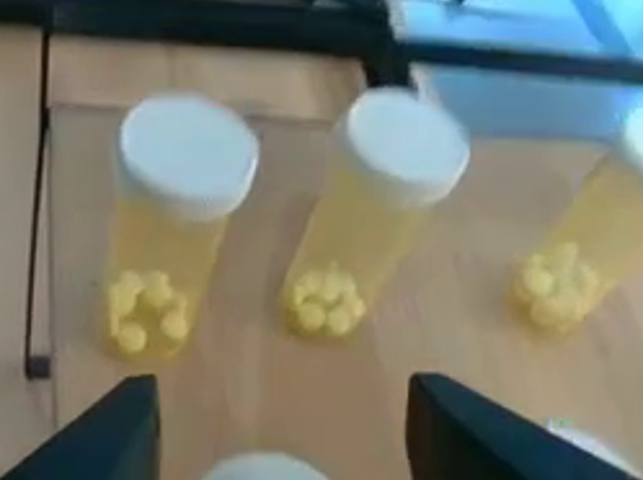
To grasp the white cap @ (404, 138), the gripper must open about 2.7 cm.
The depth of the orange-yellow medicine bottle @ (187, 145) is 15.4 cm.
